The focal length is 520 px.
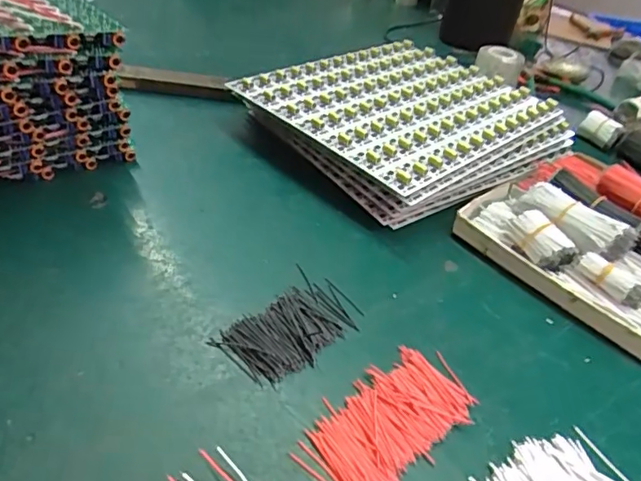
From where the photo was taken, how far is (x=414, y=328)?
0.371 metres

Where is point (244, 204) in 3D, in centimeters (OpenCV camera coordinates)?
(-6.6, -3.2, 45.7)

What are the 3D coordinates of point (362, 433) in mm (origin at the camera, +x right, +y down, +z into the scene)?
(24, 110, 298)

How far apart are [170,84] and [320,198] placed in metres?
0.252

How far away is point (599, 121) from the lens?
0.594 meters

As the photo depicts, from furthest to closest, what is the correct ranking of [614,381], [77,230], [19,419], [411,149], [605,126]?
[605,126] > [411,149] > [77,230] > [614,381] > [19,419]

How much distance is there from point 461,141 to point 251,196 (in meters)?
0.200

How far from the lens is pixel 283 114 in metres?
0.493

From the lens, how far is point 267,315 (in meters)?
0.359

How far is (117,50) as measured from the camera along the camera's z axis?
16.22 inches

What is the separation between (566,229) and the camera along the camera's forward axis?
0.429 metres

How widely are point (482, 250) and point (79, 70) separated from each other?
0.349 meters

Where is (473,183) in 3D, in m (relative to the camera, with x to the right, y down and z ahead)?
(0.142, -0.053, 0.487)

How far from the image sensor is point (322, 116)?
492mm

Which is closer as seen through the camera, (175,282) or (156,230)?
(175,282)

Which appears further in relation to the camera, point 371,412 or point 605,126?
point 605,126

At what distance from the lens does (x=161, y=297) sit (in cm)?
36.4

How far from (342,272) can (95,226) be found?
7.84 inches

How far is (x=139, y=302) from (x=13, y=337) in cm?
7.7

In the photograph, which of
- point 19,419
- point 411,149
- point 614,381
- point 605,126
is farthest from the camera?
point 605,126

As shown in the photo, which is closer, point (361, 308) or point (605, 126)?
point (361, 308)

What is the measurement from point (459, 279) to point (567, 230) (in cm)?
10.2

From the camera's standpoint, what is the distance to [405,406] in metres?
0.312
